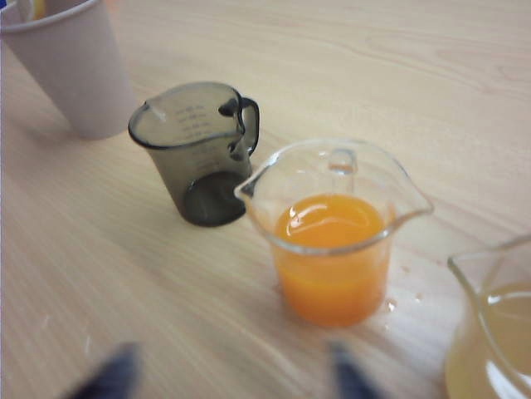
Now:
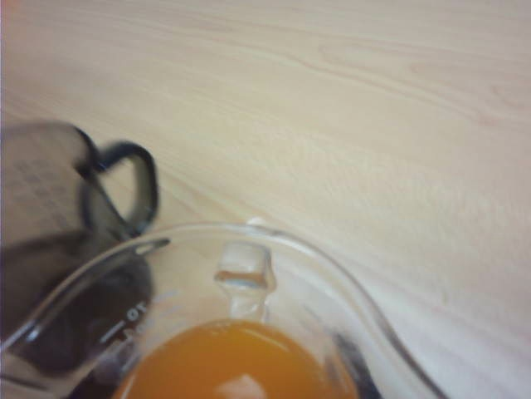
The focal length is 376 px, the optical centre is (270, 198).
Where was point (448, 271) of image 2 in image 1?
[445, 180]
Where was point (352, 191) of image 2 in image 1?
[385, 135]
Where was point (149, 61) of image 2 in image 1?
[234, 51]
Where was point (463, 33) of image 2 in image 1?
[483, 26]
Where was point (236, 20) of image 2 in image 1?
[299, 18]
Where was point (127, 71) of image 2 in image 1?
[218, 58]
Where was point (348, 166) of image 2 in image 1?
[383, 120]
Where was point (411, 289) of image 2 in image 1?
[420, 189]
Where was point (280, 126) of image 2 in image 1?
[335, 95]
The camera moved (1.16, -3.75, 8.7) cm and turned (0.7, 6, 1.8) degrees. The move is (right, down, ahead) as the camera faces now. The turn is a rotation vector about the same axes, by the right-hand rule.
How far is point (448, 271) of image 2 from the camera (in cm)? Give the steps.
In image 1: (445, 180)
Lens distortion: small
Without the rotation = (445, 180) rotated by (-0.7, -6, -1.8) degrees = (399, 181)
Shift in y = 181 − 271 = -90 px
Pixels from centre = 181 − 198 = -17 px
Depth = (focal length × move down − pixels from centre × move ahead) ÷ shift = (376 × (-3.75) − (-17) × 8.7) ÷ (-90) = (-1410 − (-147.9)) ÷ (-90) = -1262.1 ÷ (-90) = 14.0 cm
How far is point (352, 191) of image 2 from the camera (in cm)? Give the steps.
In image 1: (385, 135)
Lens distortion: small
Without the rotation = (385, 135) rotated by (-0.7, -6, -1.8) degrees = (341, 138)
Shift in y = 138 − 191 = -53 px
Pixels from centre = 138 − 198 = -60 px
Depth = (focal length × move down − pixels from centre × move ahead) ÷ shift = (376 × (-3.75) − (-60) × 8.7) ÷ (-53) = (-1410 − (-522)) ÷ (-53) = -888 ÷ (-53) = 16.8 cm
